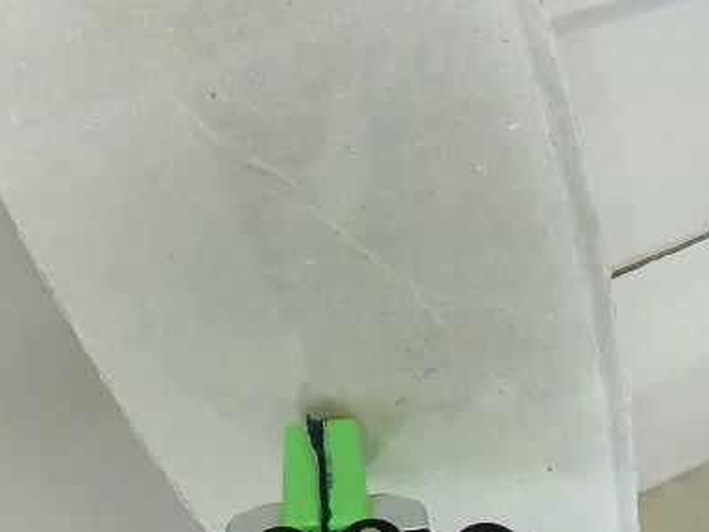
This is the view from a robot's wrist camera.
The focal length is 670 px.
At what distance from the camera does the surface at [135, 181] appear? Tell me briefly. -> Maybe 12.1 centimetres.
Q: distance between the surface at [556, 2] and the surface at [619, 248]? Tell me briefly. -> Best guess: 9.1 centimetres.
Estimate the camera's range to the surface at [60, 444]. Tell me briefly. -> 24.2 centimetres.
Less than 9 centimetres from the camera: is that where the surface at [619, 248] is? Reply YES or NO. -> NO.
